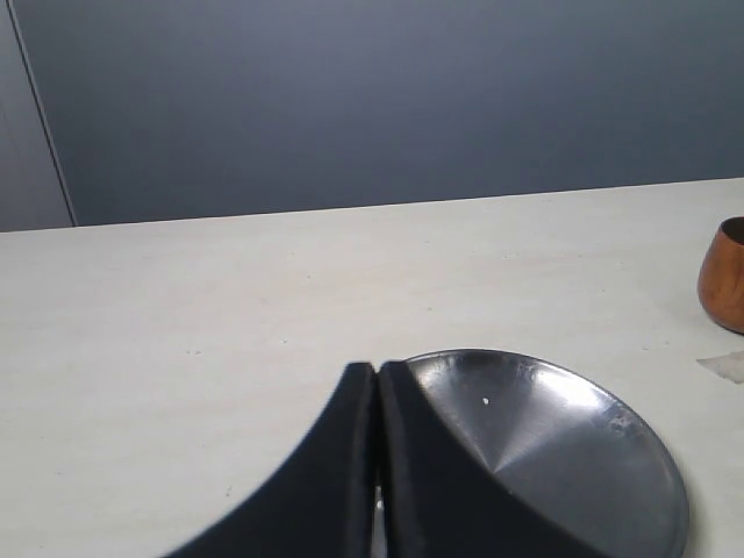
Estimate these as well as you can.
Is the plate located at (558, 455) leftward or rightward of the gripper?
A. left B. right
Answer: B
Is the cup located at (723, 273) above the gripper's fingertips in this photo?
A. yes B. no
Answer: A
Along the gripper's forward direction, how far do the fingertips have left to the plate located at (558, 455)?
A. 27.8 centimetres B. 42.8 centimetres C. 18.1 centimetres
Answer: C
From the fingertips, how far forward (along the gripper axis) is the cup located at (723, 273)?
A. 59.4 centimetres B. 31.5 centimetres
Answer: B
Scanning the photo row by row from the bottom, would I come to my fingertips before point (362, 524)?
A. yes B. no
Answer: B
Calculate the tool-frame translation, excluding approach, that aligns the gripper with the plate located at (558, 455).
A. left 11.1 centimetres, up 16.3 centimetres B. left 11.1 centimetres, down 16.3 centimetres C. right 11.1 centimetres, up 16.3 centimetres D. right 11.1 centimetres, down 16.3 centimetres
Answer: D
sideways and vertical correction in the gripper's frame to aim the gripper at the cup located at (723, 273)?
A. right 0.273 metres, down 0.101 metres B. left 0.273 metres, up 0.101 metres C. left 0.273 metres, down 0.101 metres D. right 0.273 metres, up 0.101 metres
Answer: A
